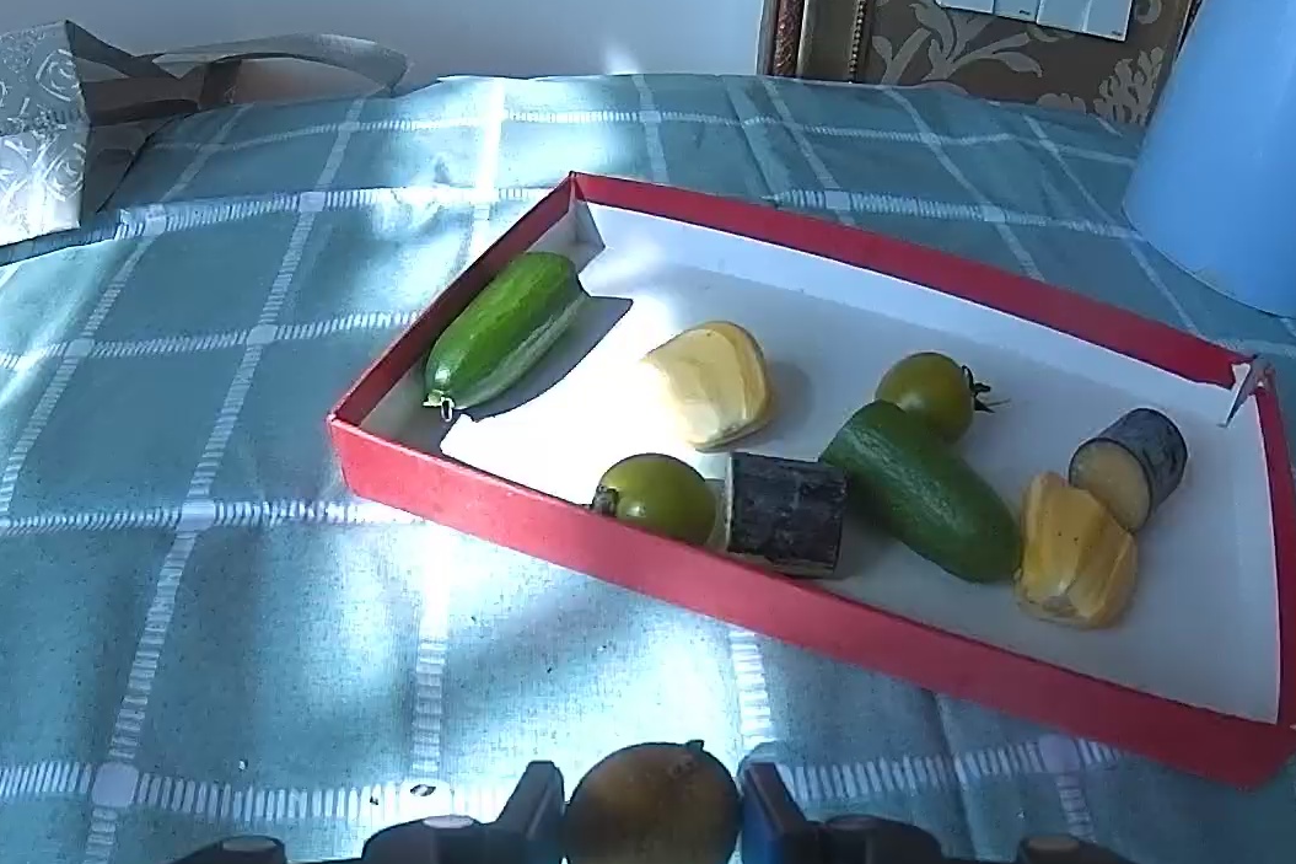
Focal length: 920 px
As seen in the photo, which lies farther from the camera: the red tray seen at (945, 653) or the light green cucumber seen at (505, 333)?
light green cucumber

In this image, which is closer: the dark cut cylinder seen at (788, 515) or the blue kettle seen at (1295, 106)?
dark cut cylinder

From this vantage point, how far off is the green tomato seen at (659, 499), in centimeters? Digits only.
25.8

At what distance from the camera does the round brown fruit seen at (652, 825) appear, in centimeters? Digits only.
13.6

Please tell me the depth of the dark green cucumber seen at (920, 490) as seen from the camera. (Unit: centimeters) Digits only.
26.9

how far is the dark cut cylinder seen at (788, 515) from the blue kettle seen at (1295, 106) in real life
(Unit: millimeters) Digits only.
394

